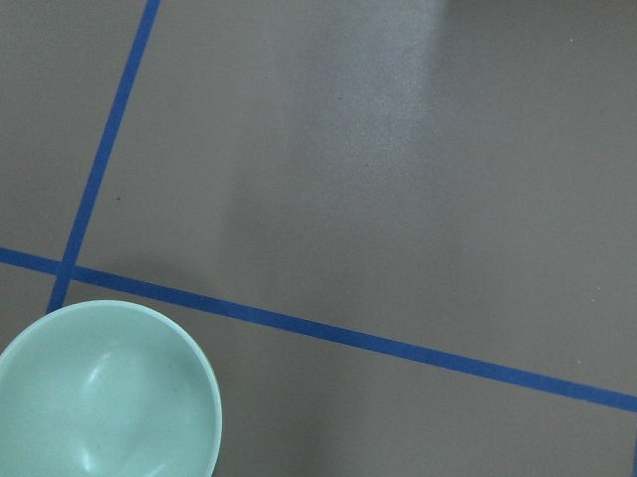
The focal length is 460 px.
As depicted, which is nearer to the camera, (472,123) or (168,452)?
(168,452)

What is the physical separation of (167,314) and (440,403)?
19.4 cm

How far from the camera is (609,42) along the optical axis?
0.344 m

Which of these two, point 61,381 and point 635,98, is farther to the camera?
point 635,98

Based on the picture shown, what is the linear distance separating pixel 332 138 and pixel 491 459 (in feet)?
0.799

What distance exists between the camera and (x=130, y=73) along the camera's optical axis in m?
0.341

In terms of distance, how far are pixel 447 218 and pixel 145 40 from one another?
26.0cm

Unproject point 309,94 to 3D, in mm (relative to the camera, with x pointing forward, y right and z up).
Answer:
(338, -7, 105)

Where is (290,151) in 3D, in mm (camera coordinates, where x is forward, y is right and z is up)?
(332, -21, 62)

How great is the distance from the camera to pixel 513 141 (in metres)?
0.332

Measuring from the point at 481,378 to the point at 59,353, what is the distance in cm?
27.1

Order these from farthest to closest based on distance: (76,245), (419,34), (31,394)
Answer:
(419,34) > (76,245) > (31,394)

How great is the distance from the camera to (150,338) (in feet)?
0.940

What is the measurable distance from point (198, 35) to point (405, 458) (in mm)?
336

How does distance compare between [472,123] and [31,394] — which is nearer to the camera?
[31,394]

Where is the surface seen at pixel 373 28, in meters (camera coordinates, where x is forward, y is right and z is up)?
(0.346, 0.041, 0.158)

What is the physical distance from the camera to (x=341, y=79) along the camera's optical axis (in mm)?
340

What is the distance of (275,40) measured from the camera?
34.5 cm

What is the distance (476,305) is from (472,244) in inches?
1.66

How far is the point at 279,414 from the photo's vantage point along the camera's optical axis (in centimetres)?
30.5

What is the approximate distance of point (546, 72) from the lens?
1.116 feet

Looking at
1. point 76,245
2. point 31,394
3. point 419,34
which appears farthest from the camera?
point 419,34

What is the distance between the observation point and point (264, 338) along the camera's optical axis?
1.025 ft
